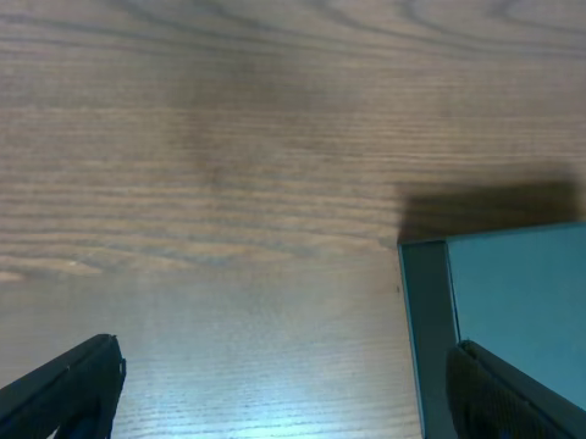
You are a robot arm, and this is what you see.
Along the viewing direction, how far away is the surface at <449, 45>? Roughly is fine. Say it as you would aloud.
forty centimetres
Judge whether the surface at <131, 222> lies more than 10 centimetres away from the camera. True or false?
true
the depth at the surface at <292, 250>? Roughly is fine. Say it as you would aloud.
thirty-five centimetres
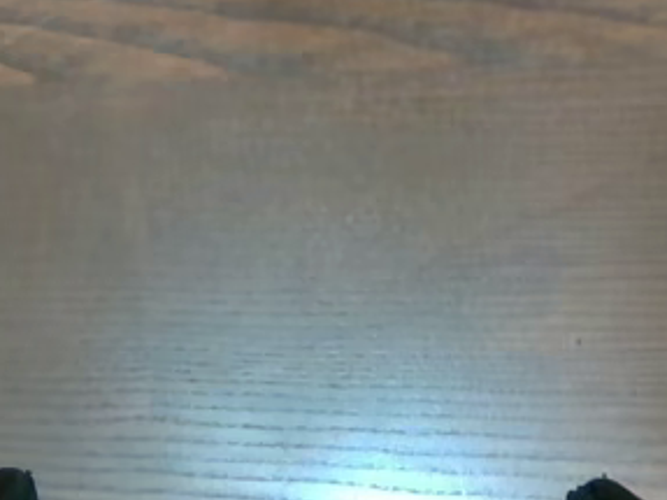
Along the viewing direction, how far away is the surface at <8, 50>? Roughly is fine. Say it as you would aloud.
twenty-eight centimetres
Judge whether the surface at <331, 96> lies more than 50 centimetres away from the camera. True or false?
false
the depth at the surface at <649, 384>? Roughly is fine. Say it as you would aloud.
thirty centimetres
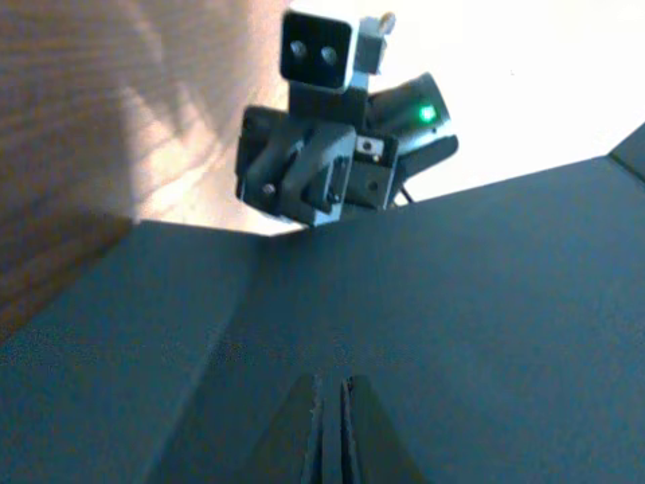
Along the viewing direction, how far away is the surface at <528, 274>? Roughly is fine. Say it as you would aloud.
sixteen centimetres
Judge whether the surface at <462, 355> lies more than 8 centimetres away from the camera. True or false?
true
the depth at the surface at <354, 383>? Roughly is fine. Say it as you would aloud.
eight centimetres
